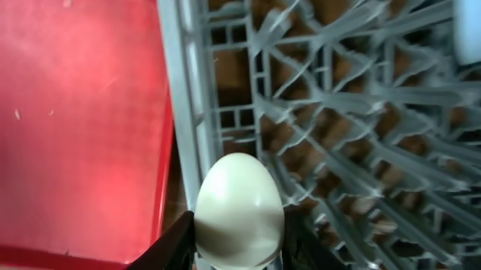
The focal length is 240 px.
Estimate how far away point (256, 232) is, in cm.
9.0
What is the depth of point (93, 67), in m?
0.221
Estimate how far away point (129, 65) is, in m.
0.220
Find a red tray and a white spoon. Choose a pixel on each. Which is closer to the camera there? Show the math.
Red tray: pixel (86, 112), depth ≈ 23.0 cm
White spoon: pixel (239, 212), depth ≈ 9.0 cm
Compare the depths: 9.0 < 23.0
Closer to the camera: white spoon
